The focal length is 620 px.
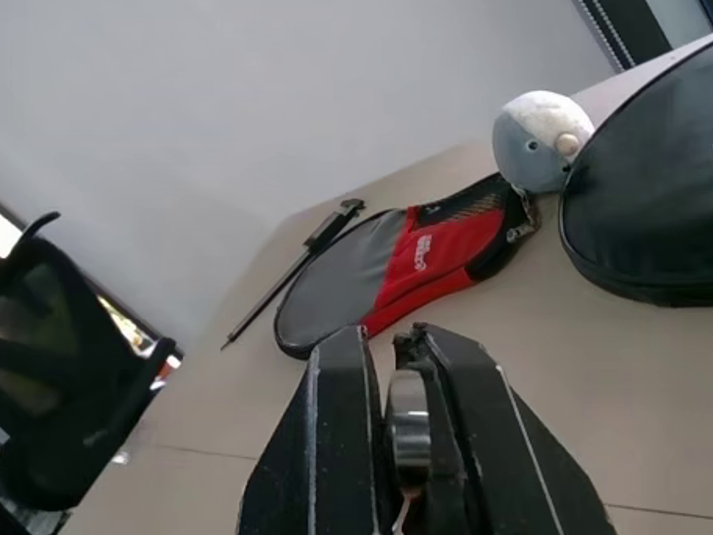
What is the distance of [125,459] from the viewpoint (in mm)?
698

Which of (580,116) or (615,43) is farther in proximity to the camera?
(615,43)

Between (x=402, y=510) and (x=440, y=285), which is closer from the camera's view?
(x=402, y=510)

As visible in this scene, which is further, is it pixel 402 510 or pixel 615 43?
pixel 615 43

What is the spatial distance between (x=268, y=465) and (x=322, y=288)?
20.80 inches

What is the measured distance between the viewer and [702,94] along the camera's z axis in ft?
1.240

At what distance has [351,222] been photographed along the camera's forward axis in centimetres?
72.0

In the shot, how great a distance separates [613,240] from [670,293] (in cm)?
5.1

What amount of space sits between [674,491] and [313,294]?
396 mm

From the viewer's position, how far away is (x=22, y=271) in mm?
1126

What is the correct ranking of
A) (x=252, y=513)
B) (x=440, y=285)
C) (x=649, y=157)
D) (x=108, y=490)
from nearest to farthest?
(x=252, y=513), (x=649, y=157), (x=440, y=285), (x=108, y=490)

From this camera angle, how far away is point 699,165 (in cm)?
33.6

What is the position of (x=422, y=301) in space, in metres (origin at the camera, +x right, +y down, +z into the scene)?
(0.051, 0.026, 0.480)

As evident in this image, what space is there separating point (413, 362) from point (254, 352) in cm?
58.7

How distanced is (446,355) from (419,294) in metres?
0.398

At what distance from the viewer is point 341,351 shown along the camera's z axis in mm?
87

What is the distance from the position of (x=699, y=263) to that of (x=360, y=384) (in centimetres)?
27.3

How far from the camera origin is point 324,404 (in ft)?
0.240

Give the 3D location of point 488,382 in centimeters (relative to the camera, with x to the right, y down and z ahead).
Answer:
(1.6, 1.4, 7.6)

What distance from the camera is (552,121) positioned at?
0.435m

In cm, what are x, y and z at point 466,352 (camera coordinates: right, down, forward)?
(1.5, 1.2, 8.3)

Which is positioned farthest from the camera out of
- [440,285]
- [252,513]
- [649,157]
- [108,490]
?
[108,490]

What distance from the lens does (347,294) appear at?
0.548 meters
